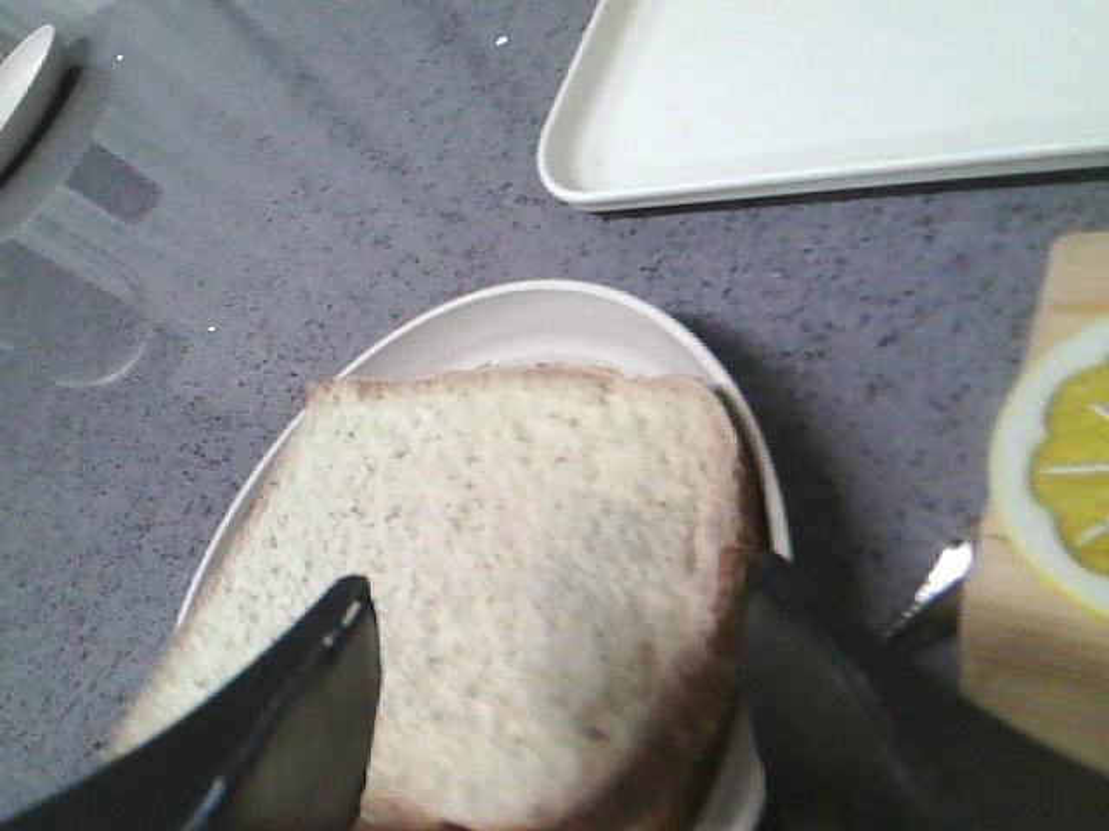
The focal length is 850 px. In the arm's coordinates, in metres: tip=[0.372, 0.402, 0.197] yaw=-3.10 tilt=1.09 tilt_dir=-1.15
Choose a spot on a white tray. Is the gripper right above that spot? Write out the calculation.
White tray: at (690, 99)
Going straight down, the gripper lands at: (707, 693)
Gap right in the image ≈ 0.002 m
Gap up in the image ≈ 0.193 m
Image right, in the arm's axes = (cos(yaw), sin(yaw)) = (cos(-3.10), sin(-3.10)) = (-0.999, -0.042)
Image up, in the arm's axes = (-sin(yaw), cos(yaw)) = (0.042, -0.999)
Move = gap right · image right + gap up · image up = 0.002 · (-0.999, -0.042) + 0.193 · (0.042, -0.999) = (0.006, -0.193) m
Goal = tip + move = (0.372, 0.402) + (0.006, -0.193) = (0.378, 0.209) m
Distance to move = √(0.006² + (-0.193)²) = 0.193 m
Lined up (within 0.02 m)? 0.193 ≥ 0.02, so no
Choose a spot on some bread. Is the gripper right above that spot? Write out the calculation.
Bread: at (538, 520)
Going straight down, the gripper lands at: (707, 693)
Gap right in the image ≈ -0.030 m
Gap up in the image ≈ 0.038 m
Image right, in the arm's axes = (cos(yaw), sin(yaw)) = (cos(-3.10), sin(-3.10)) = (-0.999, -0.042)
Image up, in the arm's axes = (-sin(yaw), cos(yaw)) = (0.042, -0.999)
Move = gap right · image right + gap up · image up = -0.030 · (-0.999, -0.042) + 0.038 · (0.042, -0.999) = (0.032, -0.037) m
Goal = tip + move = (0.372, 0.402) + (0.032, -0.037) = (0.404, 0.365) m
Distance to move = √(0.032² + (-0.037)²) = 0.049 m
Lined up (within 0.02 m)? 0.049 ≥ 0.02, so no
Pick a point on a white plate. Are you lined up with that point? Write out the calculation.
White plate: at (532, 321)
Going straight down, the gripper lands at: (707, 693)
Gap right in the image ≈ -0.048 m
Gap up in the image ≈ 0.114 m
Image right, in the arm's axes = (cos(yaw), sin(yaw)) = (cos(-3.10), sin(-3.10)) = (-0.999, -0.042)
Image up, in the arm's axes = (-sin(yaw), cos(yaw)) = (0.042, -0.999)
Move = gap right · image right + gap up · image up = -0.048 · (-0.999, -0.042) + 0.114 · (0.042, -0.999) = (0.053, -0.112) m
Goal = tip + move = (0.372, 0.402) + (0.053, -0.112) = (0.425, 0.290) m
Distance to move = √(0.053² + (-0.112)²) = 0.124 m
Lined up (within 0.02 m)? 0.124 ≥ 0.02, so no
